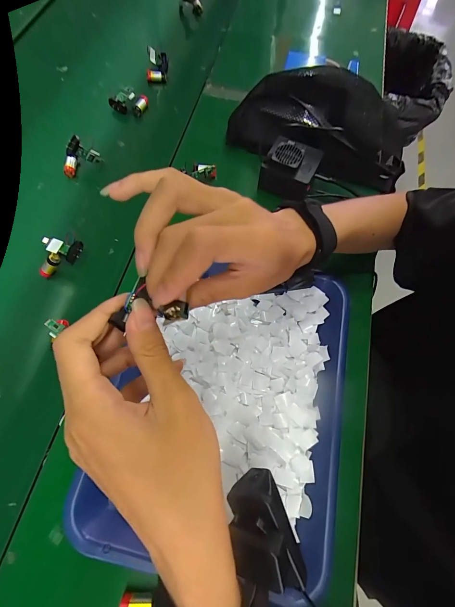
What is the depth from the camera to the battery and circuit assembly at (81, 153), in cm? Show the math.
Edges: (91, 148), (68, 178)
True size across the line of sight: about 5.9 cm
Size in pixels = sqrt((91 - 68)^2 + (178 - 148)^2) = 38 px
Focal length: about 280 px
Distance from the camera = focal length * true size / size in pixels = 280 * 5.9 / 38 = 43.5 cm
